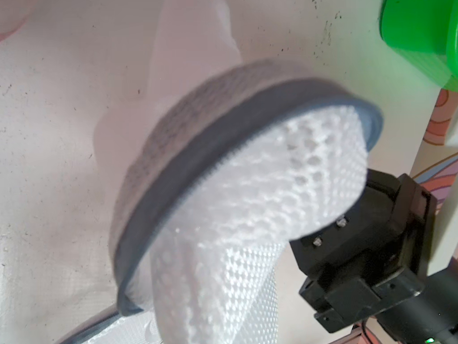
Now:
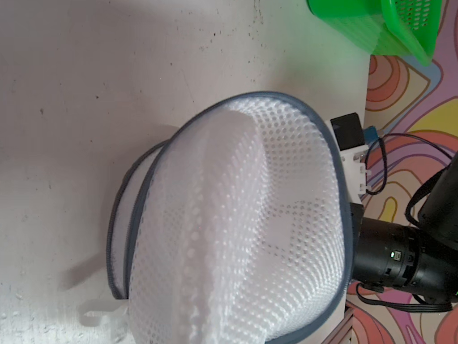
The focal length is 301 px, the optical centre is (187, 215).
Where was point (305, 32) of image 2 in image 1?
[371, 57]
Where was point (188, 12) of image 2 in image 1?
[263, 29]
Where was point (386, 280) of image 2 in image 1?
moved
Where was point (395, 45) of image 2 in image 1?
out of view
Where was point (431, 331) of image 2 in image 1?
out of view
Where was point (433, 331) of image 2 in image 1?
out of view
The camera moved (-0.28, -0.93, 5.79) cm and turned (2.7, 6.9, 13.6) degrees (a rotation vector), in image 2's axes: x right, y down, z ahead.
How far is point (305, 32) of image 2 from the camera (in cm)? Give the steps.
Same point in image 1: (371, 57)
Lens distortion: small, but non-square pixels can throw off triangulation
Estimated depth ≈ 37.9 cm
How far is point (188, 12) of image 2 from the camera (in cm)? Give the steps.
Same point in image 1: (263, 29)
Lens distortion: small, but non-square pixels can throw off triangulation
Estimated depth ≈ 23.1 cm
